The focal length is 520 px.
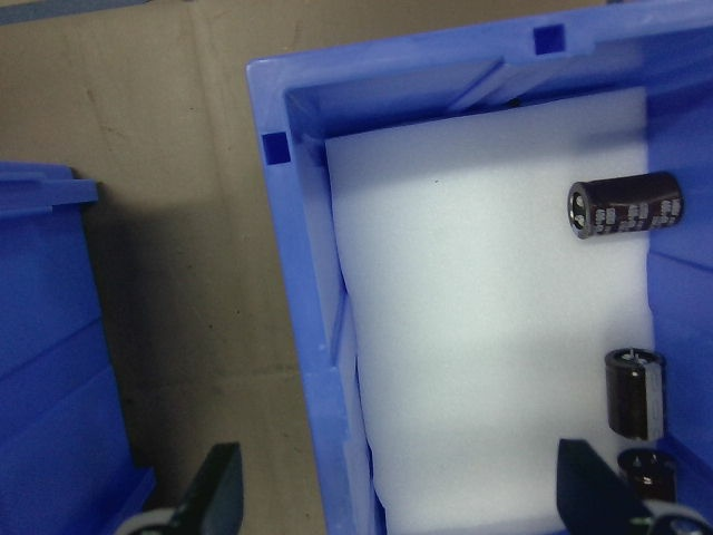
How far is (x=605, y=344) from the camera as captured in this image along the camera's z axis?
297 millimetres

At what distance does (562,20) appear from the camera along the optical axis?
16.7 cm

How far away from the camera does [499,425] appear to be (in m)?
0.307

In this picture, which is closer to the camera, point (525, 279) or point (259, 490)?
point (525, 279)

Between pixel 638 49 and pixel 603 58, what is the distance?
0.040 ft

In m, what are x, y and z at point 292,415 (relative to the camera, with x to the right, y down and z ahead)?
(-0.045, 0.097, 0.337)

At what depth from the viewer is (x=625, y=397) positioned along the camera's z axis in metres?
0.278

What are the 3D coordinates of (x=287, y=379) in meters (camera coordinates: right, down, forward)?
(-0.047, 0.073, 0.332)

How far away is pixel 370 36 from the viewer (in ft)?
0.955

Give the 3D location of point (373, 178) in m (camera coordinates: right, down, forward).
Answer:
(0.007, -0.047, 0.277)

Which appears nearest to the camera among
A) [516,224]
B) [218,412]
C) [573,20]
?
[573,20]

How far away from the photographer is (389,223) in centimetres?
28.2

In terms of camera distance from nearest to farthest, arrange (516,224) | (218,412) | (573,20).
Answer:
(573,20) < (516,224) < (218,412)

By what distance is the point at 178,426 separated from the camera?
13.34 inches

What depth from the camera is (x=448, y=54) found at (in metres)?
0.169

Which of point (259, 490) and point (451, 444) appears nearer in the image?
point (451, 444)

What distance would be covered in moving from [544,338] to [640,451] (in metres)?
0.085

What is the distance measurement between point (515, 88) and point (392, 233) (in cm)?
9.7

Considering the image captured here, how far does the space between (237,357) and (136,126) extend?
15.2cm

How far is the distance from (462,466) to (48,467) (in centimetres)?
22.3

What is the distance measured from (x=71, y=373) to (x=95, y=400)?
29 mm

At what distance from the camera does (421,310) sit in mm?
292

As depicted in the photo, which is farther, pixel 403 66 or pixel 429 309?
pixel 429 309
